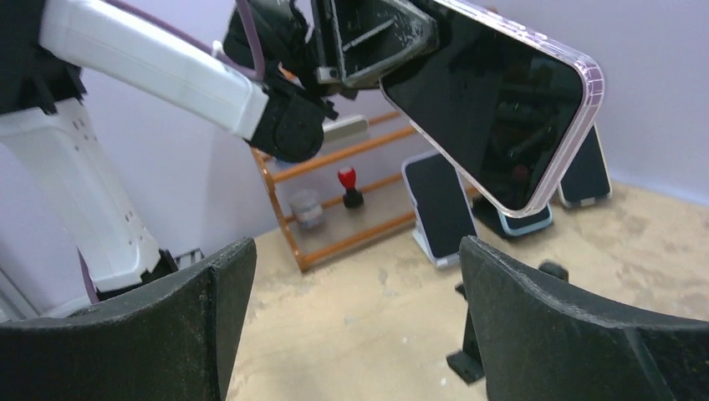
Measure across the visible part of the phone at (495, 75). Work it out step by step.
Real size ≈ 7.3 cm
Edges: (453, 163), (520, 25)
Size in pixels = √((520 − 453)² + (163 − 25)²) = 153 px
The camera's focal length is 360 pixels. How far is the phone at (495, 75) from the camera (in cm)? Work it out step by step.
Distance = focal length × real size ÷ size in pixels = 360 × 7.3 ÷ 153 = 17.2 cm
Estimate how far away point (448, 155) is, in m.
0.205
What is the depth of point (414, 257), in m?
0.570
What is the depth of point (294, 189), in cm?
71.6
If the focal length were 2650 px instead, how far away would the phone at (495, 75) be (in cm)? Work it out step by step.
Distance = focal length × real size ÷ size in pixels = 2650 × 7.3 ÷ 153 = 126.4 cm
